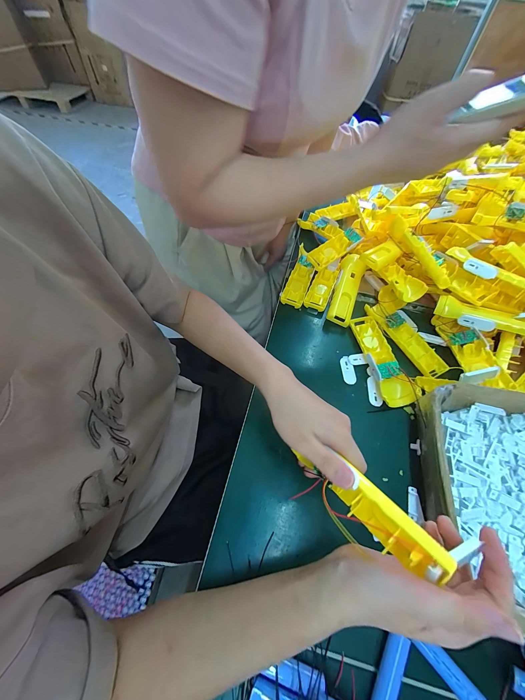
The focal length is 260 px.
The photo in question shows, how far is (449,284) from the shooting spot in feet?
1.437

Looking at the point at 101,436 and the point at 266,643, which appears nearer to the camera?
the point at 266,643

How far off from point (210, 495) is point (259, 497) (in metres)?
0.125

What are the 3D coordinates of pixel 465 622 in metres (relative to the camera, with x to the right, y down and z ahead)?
(0.128, 0.172, 0.163)

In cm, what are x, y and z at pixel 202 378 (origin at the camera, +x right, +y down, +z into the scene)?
(-11.2, 5.4, 48.5)

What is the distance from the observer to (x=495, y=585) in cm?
18.2

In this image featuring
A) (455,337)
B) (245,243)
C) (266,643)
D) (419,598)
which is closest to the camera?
(419,598)

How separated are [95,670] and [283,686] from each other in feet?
0.526

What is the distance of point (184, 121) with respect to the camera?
0.230m

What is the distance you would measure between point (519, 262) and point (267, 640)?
0.562 meters

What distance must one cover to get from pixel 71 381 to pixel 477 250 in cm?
61.4

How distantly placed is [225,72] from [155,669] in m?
0.478

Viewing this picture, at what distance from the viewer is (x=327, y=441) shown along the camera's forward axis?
0.809 feet

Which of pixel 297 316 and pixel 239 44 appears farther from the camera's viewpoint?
pixel 297 316

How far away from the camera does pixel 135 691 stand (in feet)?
0.651

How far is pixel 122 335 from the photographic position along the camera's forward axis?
0.263 m

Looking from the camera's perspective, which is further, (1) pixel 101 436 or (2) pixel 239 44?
(1) pixel 101 436

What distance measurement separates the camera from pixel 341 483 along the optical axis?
0.223 metres

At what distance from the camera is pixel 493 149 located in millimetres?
601

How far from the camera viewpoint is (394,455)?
13.91 inches

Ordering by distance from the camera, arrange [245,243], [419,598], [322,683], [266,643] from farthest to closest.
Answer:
1. [245,243]
2. [322,683]
3. [266,643]
4. [419,598]

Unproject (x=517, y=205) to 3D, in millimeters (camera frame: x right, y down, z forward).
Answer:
(420, -237, 424)

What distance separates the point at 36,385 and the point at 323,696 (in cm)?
34.5
